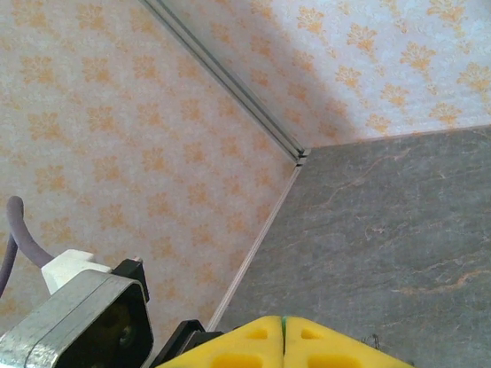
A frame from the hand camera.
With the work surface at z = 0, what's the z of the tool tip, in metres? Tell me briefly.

The drop is 0.385 meters.

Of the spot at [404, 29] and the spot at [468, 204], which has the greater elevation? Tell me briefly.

The spot at [404, 29] is higher.

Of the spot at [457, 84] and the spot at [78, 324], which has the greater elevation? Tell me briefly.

It's the spot at [78, 324].

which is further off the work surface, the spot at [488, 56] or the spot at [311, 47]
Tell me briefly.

It's the spot at [311, 47].

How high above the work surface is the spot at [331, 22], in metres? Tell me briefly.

It's 0.264 meters up.

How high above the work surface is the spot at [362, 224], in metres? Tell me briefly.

Its height is 0.000 meters.

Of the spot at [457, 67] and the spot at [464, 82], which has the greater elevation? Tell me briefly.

The spot at [457, 67] is higher.

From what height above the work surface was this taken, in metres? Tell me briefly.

The camera is at 0.457 meters.

